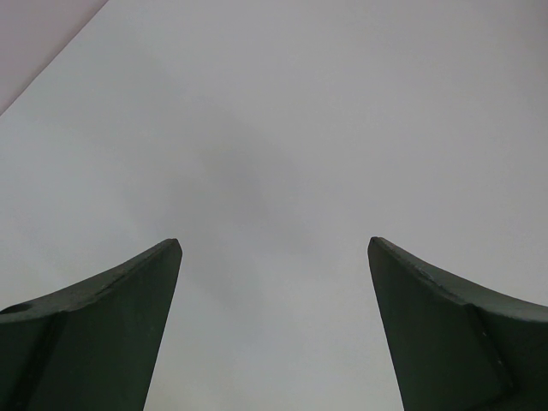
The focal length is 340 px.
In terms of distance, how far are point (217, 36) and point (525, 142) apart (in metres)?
0.355

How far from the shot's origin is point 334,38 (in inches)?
14.61

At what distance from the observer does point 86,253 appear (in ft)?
1.235

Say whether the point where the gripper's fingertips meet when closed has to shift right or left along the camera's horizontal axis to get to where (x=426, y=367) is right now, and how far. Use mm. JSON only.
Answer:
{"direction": "right", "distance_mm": 44}

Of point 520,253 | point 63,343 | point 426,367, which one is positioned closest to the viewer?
point 63,343

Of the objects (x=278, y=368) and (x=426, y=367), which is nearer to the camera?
(x=426, y=367)

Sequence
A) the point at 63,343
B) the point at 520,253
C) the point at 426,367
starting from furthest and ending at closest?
the point at 520,253, the point at 426,367, the point at 63,343

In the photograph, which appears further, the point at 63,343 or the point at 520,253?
the point at 520,253

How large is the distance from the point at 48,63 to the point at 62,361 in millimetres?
446

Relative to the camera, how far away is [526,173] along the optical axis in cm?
34.4

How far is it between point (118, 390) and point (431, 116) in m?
0.369

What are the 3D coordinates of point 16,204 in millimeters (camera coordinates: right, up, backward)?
(-300, 0, -383)

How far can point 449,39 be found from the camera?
36.2 cm

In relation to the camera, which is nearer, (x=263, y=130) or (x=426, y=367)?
(x=426, y=367)

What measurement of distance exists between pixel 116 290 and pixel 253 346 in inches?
11.56

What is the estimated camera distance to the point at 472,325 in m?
0.071

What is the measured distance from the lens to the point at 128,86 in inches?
15.26

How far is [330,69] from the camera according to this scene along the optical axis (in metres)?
0.369

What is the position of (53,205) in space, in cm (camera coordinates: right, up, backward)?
(-25.6, 0.0, -38.2)

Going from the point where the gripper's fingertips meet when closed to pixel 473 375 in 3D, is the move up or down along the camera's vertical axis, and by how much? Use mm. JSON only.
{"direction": "down", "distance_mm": 19}

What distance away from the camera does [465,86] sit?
1.171 feet

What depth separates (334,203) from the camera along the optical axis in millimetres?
359

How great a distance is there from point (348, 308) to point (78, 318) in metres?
0.310

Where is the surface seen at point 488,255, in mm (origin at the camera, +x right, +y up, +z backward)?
(220, -53, -341)

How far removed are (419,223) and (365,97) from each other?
0.484 feet

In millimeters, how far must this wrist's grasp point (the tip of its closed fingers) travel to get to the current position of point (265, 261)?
215

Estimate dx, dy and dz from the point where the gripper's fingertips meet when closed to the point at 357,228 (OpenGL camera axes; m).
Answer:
(0.088, -0.007, -0.205)
